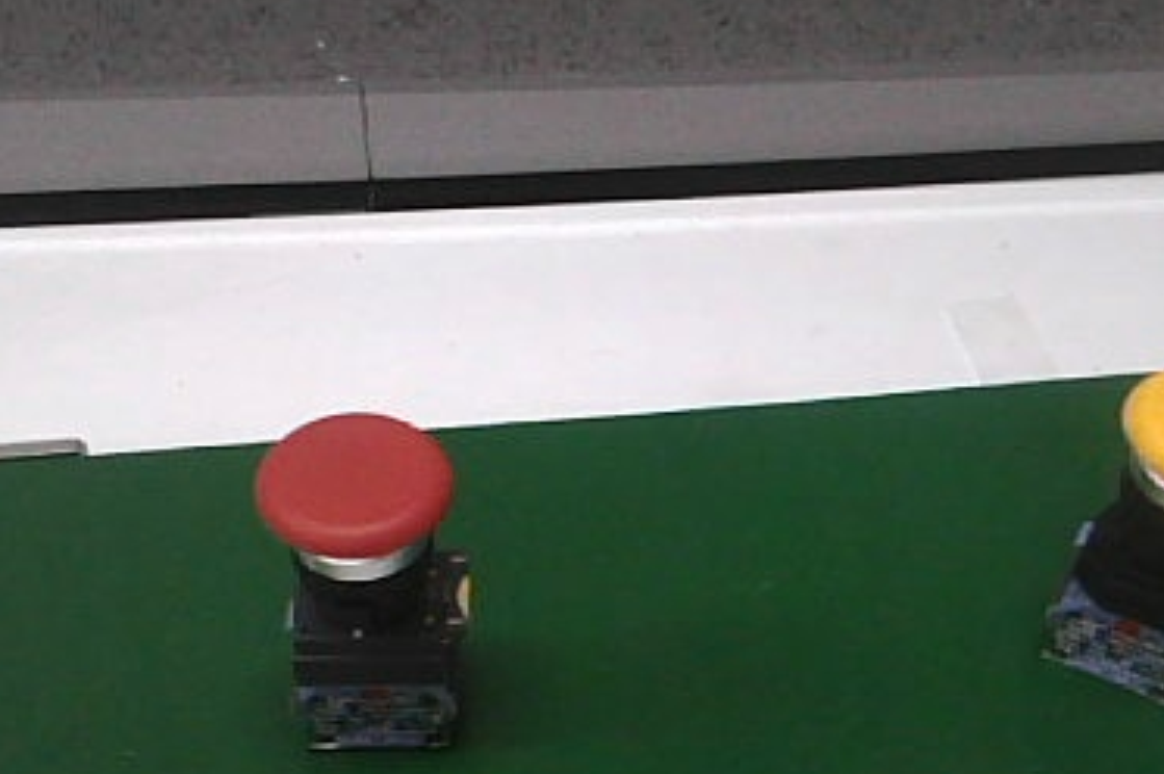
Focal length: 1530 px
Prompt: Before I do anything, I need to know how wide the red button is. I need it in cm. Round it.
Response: 4cm.

